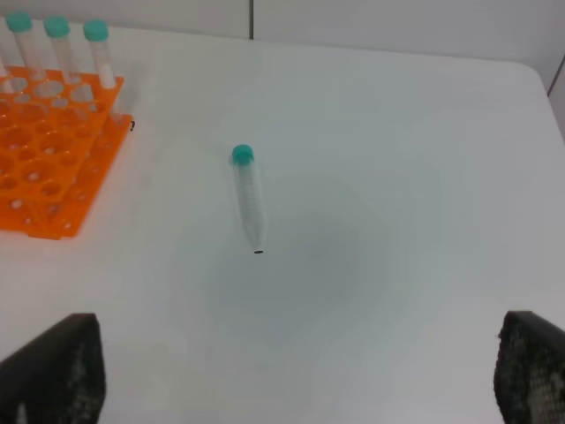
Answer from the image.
Q1. What distance separates the loose tube at <249, 199> from the camera in millimetres?
A1. 511

Q2. Let me know the depth of point <515, 246>. (in millimetres)
A2. 487

Q3. Is point <11, 239> less than 1100 mm out from the lens?
A3. Yes.

Q4. How far does the camera sit from point <458, 188> in millimetres?
A4. 530

Q5. Range to point <407, 314> in millimetres?
A5. 437

Q6. Nearer to camera: point <388, 249>, or point <207, 44>?
A6. point <388, 249>

